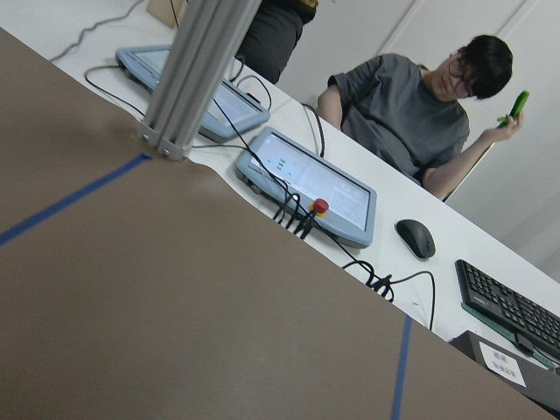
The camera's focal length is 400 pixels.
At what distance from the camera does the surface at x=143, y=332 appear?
34.7 centimetres or so.
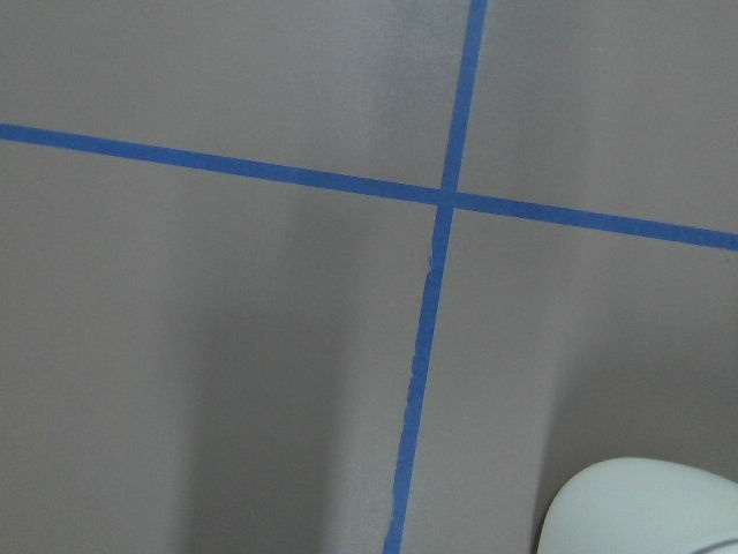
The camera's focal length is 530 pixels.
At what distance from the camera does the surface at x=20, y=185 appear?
33.4 centimetres or so.
